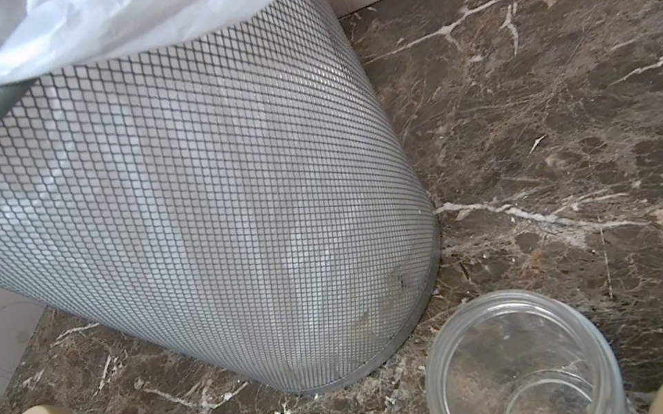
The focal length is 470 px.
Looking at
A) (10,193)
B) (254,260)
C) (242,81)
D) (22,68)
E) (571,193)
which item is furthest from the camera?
(571,193)

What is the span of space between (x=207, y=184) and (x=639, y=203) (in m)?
0.274

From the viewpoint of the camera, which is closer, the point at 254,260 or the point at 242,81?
the point at 242,81

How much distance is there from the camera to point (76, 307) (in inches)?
8.89

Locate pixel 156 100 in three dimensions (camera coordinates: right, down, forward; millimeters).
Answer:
(-64, -36, 181)

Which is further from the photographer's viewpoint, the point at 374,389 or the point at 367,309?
the point at 374,389

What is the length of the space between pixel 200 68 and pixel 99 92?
39 mm

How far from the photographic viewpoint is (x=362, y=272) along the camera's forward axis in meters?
0.289

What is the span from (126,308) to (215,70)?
117 mm

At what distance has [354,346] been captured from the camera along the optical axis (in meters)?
0.316

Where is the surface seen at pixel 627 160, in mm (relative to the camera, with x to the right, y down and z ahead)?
(208, -29, 322)

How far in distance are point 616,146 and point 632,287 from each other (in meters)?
0.105

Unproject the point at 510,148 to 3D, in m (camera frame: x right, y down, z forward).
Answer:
(0.148, -0.043, 0.383)

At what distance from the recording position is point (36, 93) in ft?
0.506

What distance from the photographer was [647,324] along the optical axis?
260mm

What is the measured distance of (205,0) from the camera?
155mm

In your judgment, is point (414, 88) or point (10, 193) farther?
point (414, 88)

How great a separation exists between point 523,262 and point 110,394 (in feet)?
1.498

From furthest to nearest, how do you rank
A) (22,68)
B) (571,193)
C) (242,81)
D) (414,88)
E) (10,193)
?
(414,88), (571,193), (242,81), (10,193), (22,68)

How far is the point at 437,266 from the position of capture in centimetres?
35.8

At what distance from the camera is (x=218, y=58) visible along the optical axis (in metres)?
0.195

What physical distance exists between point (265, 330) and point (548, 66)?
1.049 feet

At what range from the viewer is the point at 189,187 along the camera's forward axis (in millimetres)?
204
